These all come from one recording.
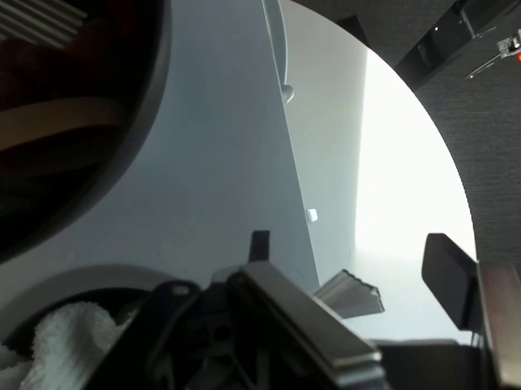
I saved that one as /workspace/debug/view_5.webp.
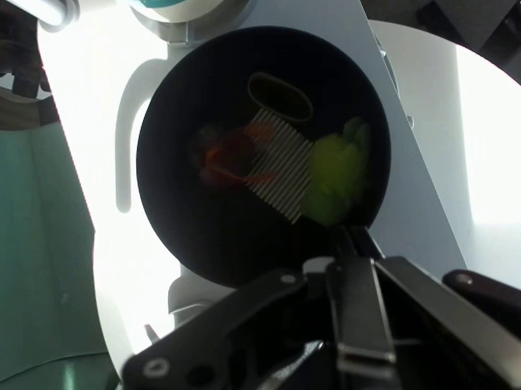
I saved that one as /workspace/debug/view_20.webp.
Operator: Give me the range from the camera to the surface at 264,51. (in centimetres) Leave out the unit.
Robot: 26.4
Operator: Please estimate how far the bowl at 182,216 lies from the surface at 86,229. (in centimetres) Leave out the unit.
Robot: 114.1
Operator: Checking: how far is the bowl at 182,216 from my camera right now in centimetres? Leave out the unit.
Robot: 27.8
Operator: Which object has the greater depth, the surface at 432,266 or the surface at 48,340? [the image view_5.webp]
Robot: surface at 48,340
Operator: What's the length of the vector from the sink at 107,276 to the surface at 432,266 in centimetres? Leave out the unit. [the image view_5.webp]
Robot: 15.4
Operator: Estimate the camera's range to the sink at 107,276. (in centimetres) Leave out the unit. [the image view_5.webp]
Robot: 20.3
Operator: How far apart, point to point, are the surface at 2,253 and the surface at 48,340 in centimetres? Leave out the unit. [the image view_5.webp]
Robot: 8.5
